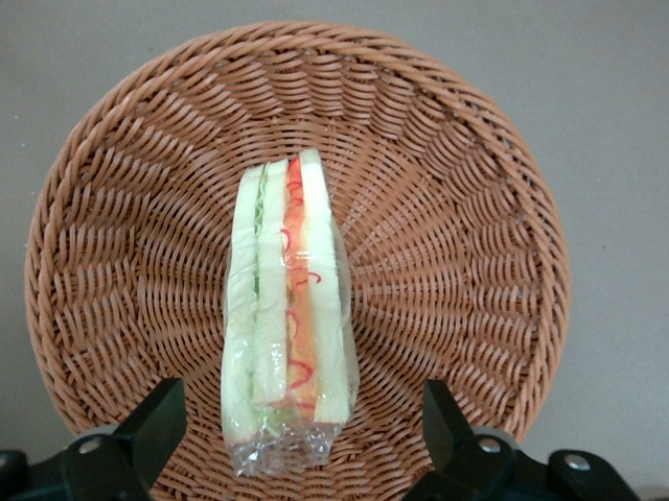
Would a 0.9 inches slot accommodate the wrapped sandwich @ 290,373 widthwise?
nope
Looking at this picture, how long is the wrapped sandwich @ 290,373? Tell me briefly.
around 5.8 inches
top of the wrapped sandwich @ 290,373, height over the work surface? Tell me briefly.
Its top is 5.3 inches up.
